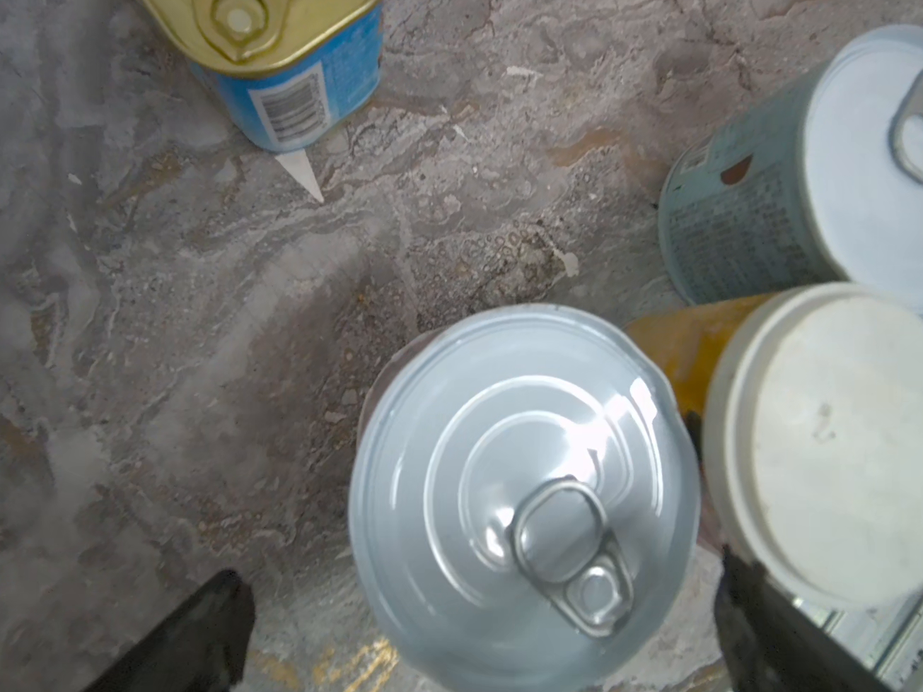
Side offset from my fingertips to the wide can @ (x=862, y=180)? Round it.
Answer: right: 10cm
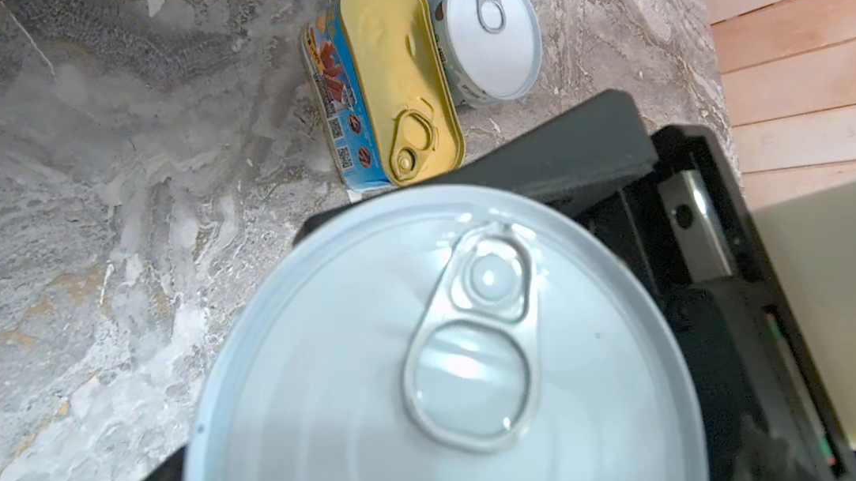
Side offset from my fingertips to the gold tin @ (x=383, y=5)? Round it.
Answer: left: 4cm
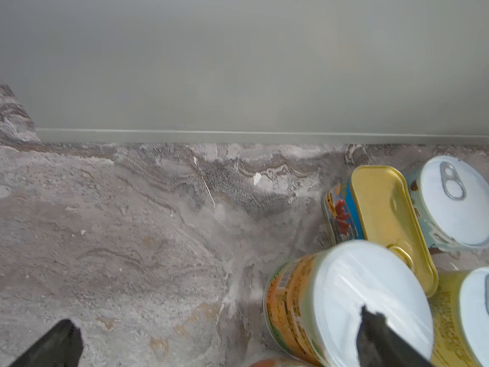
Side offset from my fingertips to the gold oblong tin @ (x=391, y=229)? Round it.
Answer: right: 15cm
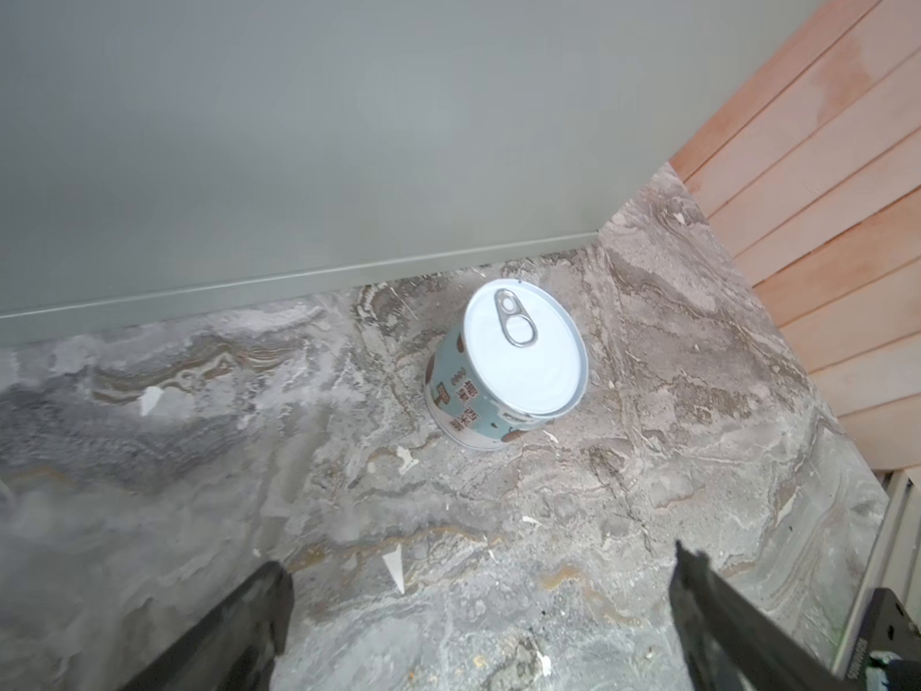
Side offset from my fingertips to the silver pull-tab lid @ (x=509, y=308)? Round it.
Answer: right: 2cm
